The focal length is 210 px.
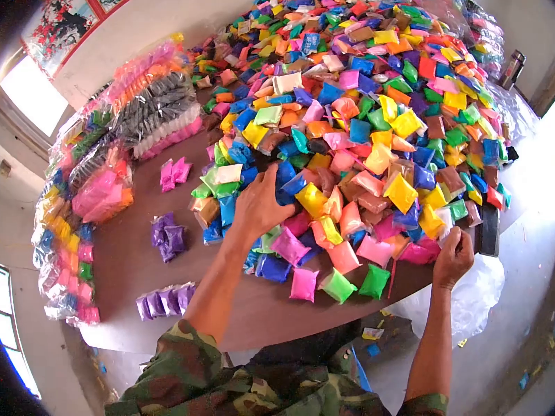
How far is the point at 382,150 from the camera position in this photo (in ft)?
1.163

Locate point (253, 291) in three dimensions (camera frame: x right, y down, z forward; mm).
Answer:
(-50, 169, 406)

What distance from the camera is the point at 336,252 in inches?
15.47

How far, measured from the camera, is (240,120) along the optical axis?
47.9cm

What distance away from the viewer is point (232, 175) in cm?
46.5

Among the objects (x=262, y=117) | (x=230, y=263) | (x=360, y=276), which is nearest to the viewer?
(x=230, y=263)

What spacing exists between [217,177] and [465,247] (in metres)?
0.544

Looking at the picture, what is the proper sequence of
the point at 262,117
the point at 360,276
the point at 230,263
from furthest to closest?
the point at 262,117
the point at 360,276
the point at 230,263

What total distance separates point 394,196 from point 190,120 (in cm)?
56.6

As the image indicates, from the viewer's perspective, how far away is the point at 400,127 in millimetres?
357

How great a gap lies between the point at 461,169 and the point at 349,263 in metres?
0.351

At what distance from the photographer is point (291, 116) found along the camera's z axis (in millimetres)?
460

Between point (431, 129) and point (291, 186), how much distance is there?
34.1 cm

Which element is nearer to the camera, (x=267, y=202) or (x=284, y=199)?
(x=267, y=202)

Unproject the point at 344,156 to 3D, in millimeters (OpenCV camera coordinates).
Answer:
(140, -110, 427)

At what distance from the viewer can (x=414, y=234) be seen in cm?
36.2

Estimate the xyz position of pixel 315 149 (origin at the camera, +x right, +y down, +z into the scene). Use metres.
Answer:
(0.077, -0.123, 0.426)

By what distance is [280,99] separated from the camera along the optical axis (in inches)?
17.43

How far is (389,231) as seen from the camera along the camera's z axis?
36.1cm

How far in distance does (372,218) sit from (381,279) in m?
0.121

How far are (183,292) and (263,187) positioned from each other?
11.71 inches

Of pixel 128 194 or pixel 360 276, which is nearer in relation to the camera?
pixel 360 276

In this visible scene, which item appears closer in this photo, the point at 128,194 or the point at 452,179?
the point at 452,179
